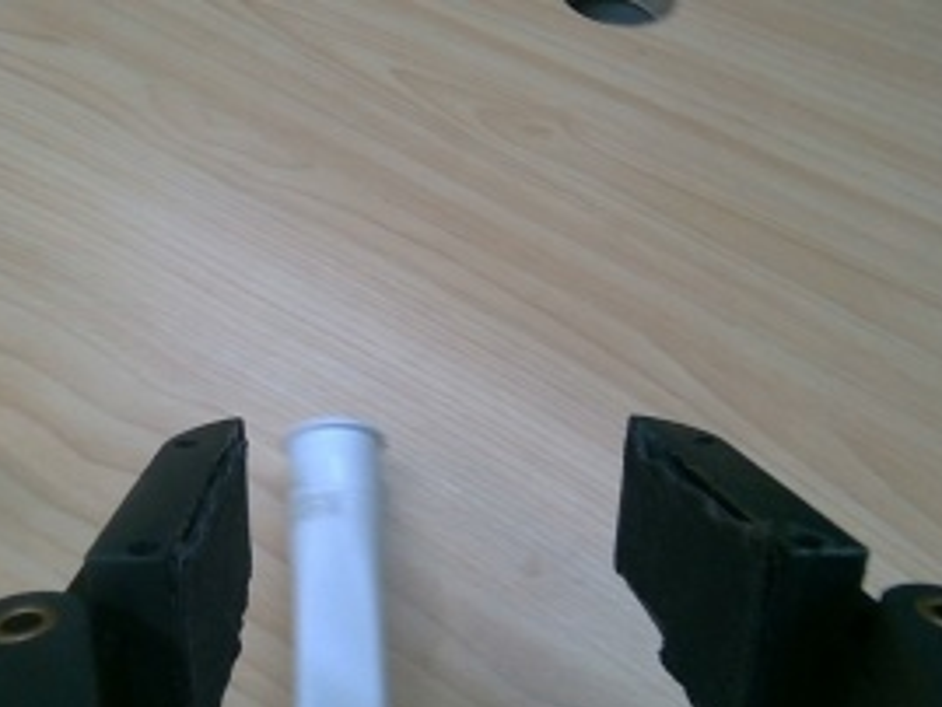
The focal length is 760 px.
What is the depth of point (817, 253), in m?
0.251
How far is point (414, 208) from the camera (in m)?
0.258
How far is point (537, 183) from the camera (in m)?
0.264
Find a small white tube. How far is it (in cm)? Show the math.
Pixel: (337, 614)
Edge pixels: (295, 621), (383, 620)
Apparent size = √((383 - 295)² + (621 - 620)²) = 88 px
True size ≈ 1.9 cm
Depth = focal length × true size / apparent size = 760 × 1.9 / 88 = 16.4 cm
